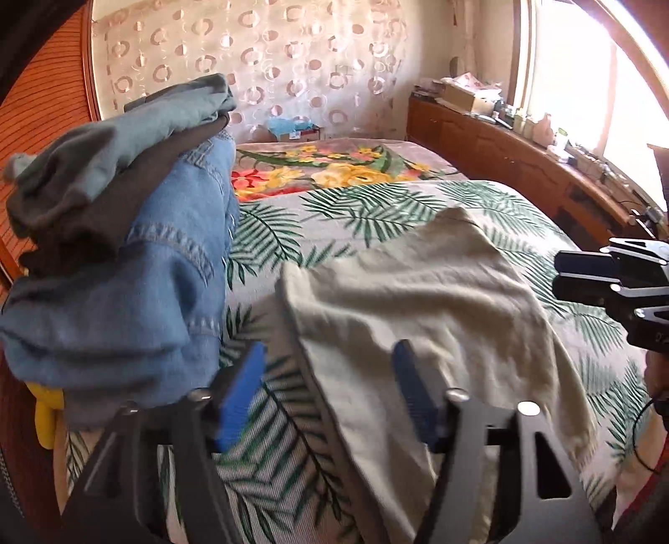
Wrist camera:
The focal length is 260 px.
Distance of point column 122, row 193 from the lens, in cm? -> Around 8.6 cm.
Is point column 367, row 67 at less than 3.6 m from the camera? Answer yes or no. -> Yes
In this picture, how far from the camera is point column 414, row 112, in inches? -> About 70.2 in from the camera.
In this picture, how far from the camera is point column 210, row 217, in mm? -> It's 144 mm away.
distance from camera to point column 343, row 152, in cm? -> The camera is 115.7 cm from point column 343, row 152.
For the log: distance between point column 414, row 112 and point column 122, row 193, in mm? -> I get 2349 mm.
